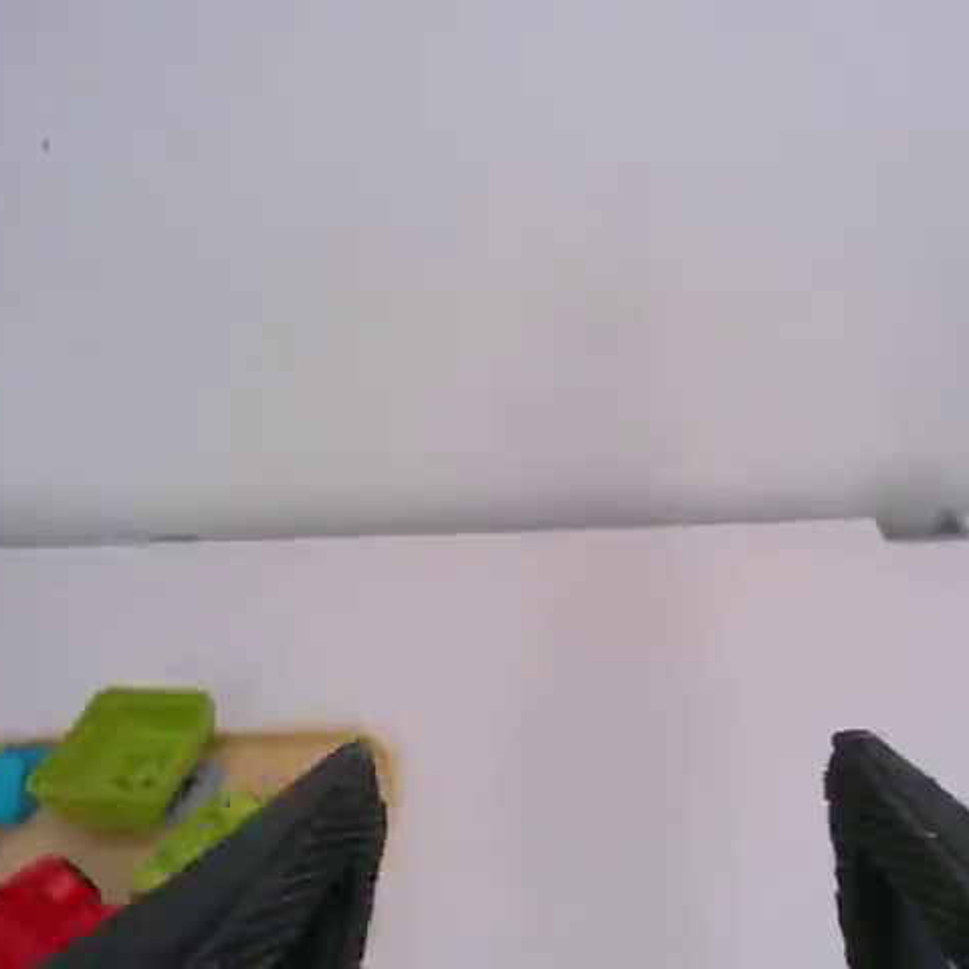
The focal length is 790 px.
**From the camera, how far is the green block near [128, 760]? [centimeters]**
Somewhere near 39.7 centimeters.

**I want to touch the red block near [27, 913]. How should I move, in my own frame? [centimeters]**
That's 25.0 centimeters to the left, 24.1 centimeters down and 15.4 centimeters forward.

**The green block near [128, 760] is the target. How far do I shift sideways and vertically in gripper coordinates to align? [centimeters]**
To center the green block near [128, 760] on the tool axis, the gripper moves 24.2 centimeters to the left and 22.5 centimeters down.

